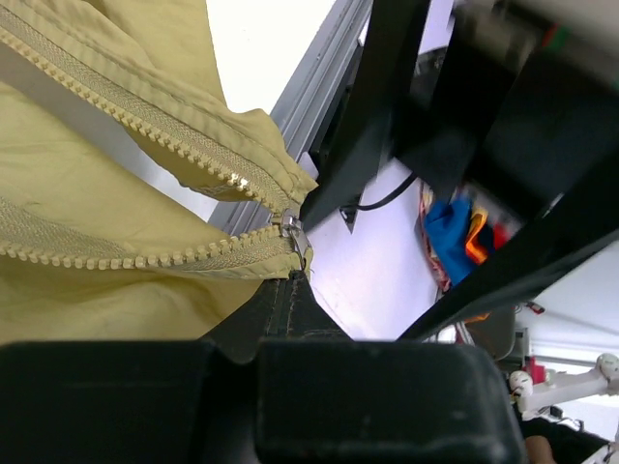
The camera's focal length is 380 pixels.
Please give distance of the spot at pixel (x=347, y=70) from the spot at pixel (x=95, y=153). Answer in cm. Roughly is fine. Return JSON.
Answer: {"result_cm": 33}
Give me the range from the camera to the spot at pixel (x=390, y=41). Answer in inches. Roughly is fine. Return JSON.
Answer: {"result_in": 6}
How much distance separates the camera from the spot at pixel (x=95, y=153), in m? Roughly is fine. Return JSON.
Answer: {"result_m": 0.18}
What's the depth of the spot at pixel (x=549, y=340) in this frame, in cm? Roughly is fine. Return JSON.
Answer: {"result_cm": 226}
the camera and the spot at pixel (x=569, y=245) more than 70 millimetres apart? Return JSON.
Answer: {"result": true}
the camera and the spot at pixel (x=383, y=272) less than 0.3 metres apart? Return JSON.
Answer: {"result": false}
